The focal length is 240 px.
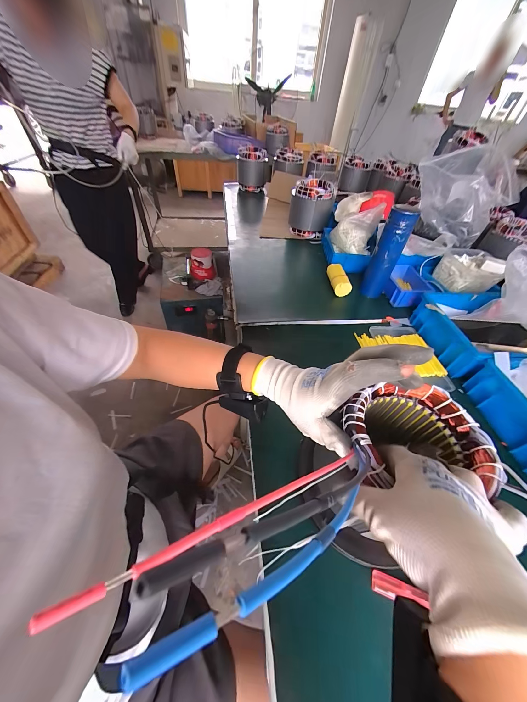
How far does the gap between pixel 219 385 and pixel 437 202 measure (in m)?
0.817

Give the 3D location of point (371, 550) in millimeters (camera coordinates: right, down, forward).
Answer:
(136, 252, 302)

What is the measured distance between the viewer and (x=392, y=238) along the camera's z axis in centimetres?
55.9

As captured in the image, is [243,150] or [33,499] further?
[243,150]

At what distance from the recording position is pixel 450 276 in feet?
2.080

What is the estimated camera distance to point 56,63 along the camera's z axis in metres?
0.935

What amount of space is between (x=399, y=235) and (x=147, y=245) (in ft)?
6.348

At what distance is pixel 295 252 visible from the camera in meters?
0.851

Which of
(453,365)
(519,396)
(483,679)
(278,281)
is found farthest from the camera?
(278,281)

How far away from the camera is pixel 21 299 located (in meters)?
0.222

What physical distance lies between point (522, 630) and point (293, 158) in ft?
5.207

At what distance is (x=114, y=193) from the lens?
56.81 inches

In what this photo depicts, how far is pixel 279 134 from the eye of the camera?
166.1cm

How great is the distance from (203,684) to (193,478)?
28.0 centimetres

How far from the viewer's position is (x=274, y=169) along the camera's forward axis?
1.255m

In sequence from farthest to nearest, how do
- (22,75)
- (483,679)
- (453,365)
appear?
1. (22,75)
2. (453,365)
3. (483,679)

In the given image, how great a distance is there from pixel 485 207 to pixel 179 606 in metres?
1.107

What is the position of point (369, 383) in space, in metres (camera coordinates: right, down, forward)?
(0.087, 0.026, 0.197)

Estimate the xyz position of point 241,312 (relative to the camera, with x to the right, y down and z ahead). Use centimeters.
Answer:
(-5.4, -9.4, 58.9)

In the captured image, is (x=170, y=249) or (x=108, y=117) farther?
(x=170, y=249)

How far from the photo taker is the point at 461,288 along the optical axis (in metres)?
0.630

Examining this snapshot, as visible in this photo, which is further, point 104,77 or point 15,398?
point 104,77

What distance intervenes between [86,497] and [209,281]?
3.993 feet
